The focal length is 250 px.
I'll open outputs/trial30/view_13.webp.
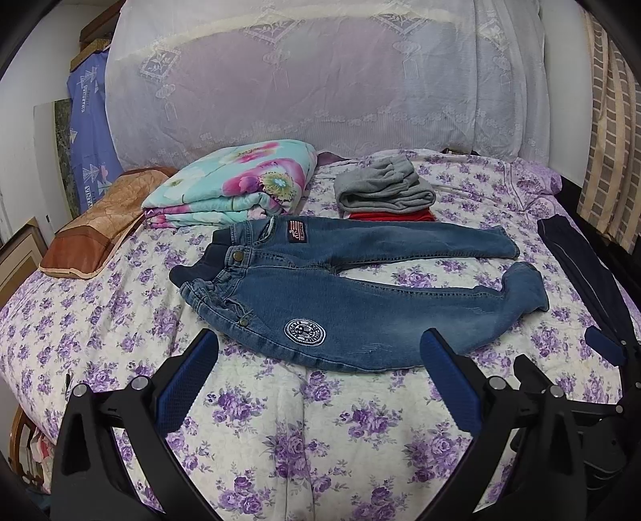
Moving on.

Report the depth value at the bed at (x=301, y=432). about 7.9 inches
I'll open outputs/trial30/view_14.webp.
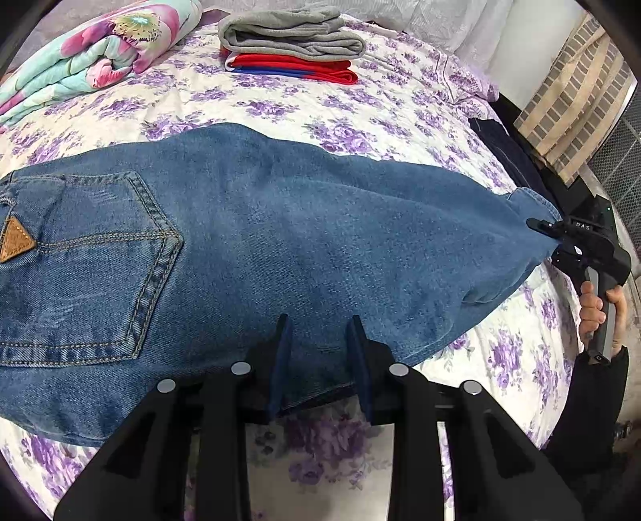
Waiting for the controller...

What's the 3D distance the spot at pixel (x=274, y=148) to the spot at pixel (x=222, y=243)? about 3.2 inches
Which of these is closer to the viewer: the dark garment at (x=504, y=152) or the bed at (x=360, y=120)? the bed
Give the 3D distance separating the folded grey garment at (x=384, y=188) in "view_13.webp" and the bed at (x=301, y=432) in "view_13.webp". about 19.7 inches
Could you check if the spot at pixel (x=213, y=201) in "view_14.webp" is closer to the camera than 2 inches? no
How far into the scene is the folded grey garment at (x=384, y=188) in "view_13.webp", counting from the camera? about 20.8 inches
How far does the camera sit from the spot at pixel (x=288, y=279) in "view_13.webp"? about 14.9 inches
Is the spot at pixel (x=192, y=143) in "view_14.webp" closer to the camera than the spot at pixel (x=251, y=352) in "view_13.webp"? yes
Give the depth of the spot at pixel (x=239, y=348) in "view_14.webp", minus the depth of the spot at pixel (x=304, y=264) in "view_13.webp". -12.2 inches
